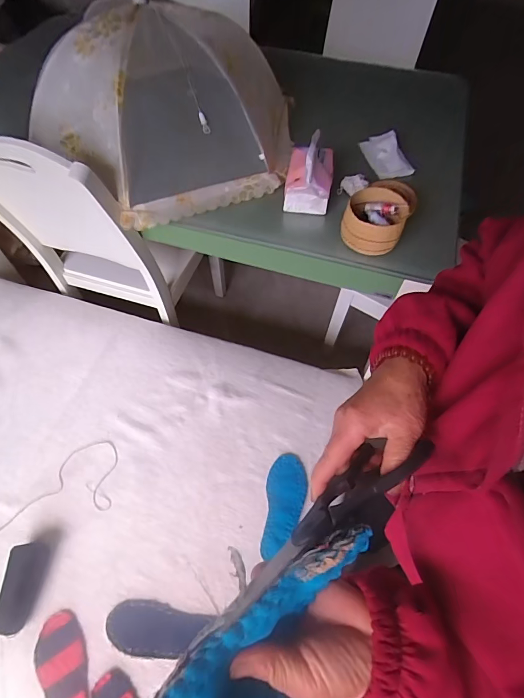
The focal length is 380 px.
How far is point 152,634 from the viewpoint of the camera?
27.42 inches

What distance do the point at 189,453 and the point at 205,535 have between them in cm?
17.7

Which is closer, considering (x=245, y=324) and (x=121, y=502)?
(x=121, y=502)

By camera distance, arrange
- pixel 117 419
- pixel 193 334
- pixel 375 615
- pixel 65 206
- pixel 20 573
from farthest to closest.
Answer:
pixel 193 334, pixel 117 419, pixel 65 206, pixel 20 573, pixel 375 615

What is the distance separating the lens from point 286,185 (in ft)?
2.520

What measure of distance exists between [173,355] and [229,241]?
0.389 meters

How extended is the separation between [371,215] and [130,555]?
0.820 meters

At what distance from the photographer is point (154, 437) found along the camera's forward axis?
885 mm

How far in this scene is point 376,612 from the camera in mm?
261

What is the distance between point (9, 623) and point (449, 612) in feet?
2.590

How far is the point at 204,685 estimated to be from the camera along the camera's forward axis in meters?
0.224

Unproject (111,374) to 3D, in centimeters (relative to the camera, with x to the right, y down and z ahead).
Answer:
(-39.5, 6.7, 98.7)

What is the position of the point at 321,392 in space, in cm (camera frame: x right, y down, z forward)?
(15.5, 11.2, 97.7)

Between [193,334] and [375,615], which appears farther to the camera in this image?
[193,334]

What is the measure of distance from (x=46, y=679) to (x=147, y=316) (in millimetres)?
832

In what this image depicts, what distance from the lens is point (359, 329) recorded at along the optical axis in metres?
1.513

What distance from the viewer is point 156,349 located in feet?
3.398

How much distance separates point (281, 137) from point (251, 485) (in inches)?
35.02

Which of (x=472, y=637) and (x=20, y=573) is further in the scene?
(x=20, y=573)

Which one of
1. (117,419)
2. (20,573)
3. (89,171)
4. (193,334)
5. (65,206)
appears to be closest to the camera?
(89,171)

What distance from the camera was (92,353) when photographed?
1011 millimetres

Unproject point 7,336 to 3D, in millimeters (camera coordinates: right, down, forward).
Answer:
(-718, -35, 1059)

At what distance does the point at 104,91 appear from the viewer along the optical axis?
757 mm
